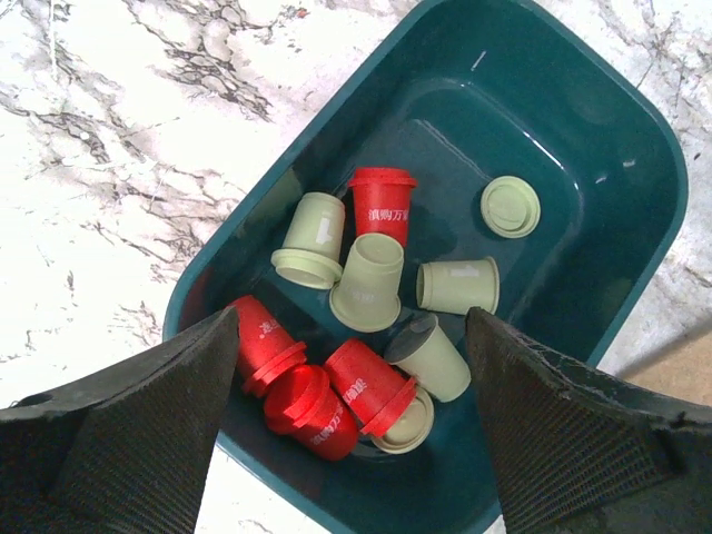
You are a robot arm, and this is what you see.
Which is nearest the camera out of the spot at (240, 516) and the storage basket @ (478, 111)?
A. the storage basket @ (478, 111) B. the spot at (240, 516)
B
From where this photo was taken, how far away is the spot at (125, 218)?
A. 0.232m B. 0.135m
A
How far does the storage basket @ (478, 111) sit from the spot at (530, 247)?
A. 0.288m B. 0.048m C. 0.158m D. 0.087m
D
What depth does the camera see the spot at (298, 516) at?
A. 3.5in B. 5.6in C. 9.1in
C
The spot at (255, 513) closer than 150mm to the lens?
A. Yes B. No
B
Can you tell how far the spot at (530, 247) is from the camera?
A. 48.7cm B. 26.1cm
B
